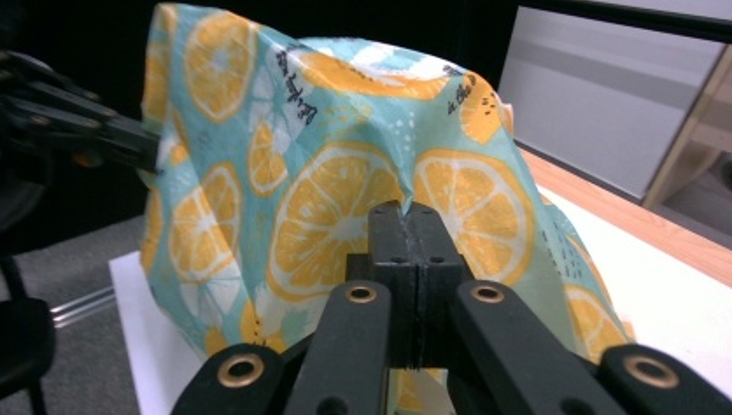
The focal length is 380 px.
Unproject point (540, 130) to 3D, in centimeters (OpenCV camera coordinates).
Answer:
(73.5, -32.5, 159.8)

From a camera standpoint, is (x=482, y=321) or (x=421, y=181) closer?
(x=482, y=321)

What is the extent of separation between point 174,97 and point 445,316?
200 mm

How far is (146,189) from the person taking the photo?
127.7 centimetres

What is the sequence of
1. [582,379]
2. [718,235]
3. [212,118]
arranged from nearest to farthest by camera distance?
[582,379] < [212,118] < [718,235]

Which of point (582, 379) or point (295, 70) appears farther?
point (295, 70)

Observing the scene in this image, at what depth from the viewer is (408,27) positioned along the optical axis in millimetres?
1387

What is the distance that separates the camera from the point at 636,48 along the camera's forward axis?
1.209 meters

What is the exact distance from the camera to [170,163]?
217 millimetres

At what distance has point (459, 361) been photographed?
7.1 cm

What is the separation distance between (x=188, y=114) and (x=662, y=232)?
522mm

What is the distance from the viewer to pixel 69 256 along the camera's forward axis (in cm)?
132.6

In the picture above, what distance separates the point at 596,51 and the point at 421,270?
5.140ft

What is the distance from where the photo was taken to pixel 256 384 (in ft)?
0.168

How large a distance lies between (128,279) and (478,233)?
1.251ft

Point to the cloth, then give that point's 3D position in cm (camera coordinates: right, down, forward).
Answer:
(331, 209), at (-1.1, 0.1, 12.7)

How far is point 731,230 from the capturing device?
52.09 inches

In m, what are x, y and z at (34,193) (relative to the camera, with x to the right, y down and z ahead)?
(-0.213, -0.009, 0.243)
